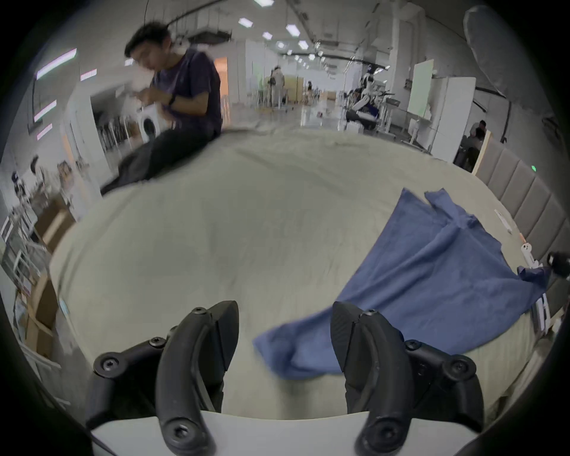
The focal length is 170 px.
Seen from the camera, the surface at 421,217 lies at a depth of 29 centimeters.
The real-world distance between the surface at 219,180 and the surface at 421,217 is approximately 48 centimeters.
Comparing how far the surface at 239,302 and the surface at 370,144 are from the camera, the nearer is the surface at 239,302.
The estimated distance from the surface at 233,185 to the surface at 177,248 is 19 centimeters.
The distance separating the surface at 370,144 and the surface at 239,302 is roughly 78 centimeters.
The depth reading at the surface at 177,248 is 24 centimeters.
